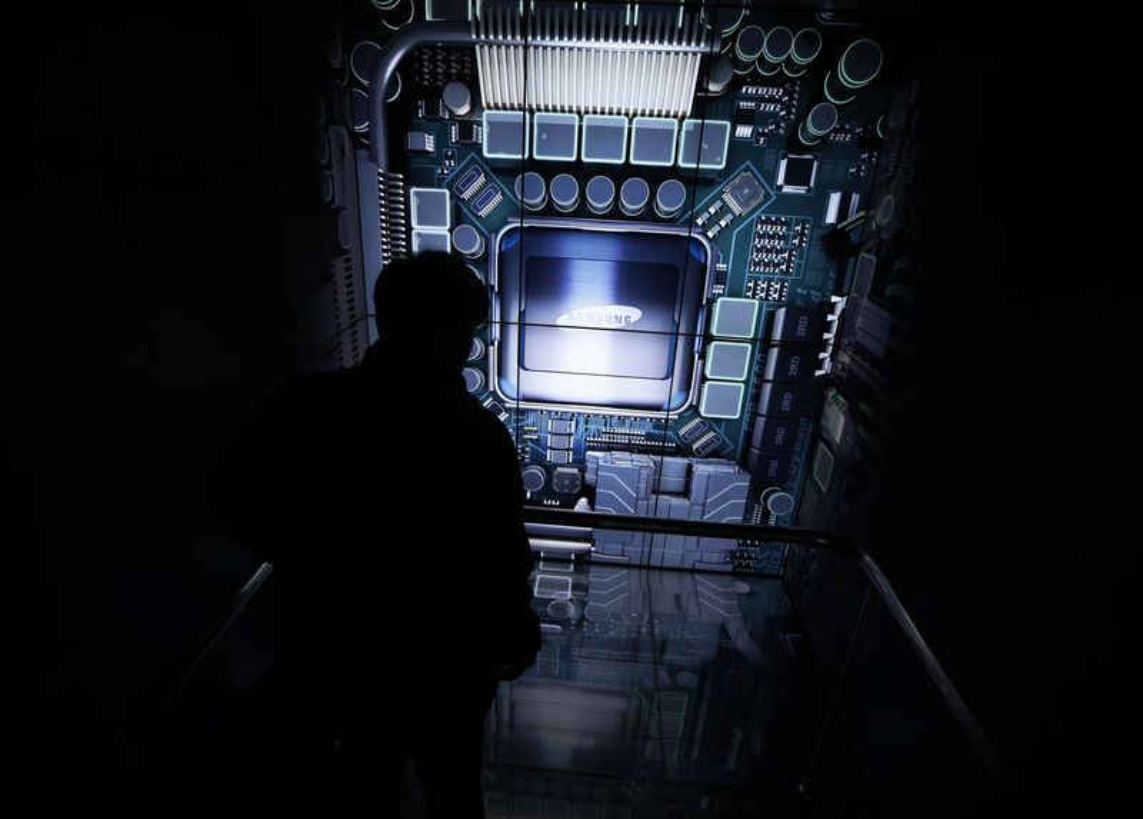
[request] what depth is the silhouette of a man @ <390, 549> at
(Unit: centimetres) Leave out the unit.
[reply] 154
